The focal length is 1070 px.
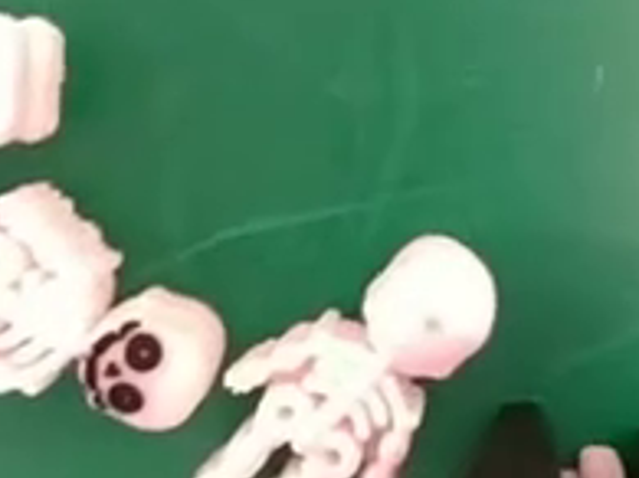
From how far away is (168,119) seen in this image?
0.111 meters

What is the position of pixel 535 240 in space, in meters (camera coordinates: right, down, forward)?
(0.023, 0.000, 0.109)

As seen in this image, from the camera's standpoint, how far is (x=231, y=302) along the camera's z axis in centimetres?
11.3

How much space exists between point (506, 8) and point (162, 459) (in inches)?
2.37

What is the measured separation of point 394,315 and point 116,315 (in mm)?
27

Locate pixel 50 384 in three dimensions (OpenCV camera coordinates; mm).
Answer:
(-28, 16, 118)

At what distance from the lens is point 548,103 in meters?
0.108

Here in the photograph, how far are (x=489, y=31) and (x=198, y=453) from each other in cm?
5.4

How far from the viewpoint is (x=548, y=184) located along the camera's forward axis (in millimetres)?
109

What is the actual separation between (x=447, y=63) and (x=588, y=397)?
0.038m

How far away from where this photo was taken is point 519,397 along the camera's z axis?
4.40 inches

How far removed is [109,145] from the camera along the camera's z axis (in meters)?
0.112

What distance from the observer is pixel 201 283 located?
113 mm

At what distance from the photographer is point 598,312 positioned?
11.0cm

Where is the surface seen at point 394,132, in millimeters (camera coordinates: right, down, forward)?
(8, -11, 109)

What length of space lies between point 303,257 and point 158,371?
0.060ft

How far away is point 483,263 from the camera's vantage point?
0.360 feet

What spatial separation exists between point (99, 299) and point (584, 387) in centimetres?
5.1
